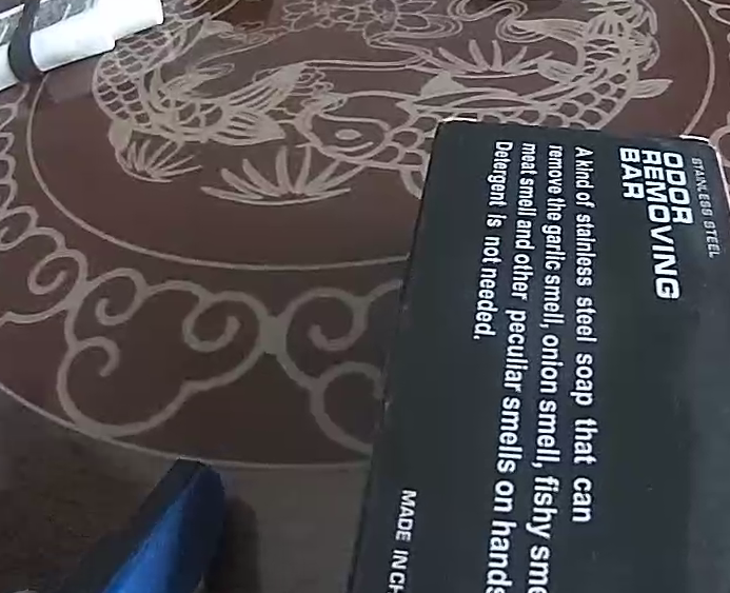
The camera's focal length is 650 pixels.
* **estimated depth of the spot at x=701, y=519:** 7.2cm
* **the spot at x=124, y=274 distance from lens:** 15.9cm
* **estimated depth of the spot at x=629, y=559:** 7.1cm
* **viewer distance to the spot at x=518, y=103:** 17.8cm
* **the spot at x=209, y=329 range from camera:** 14.5cm
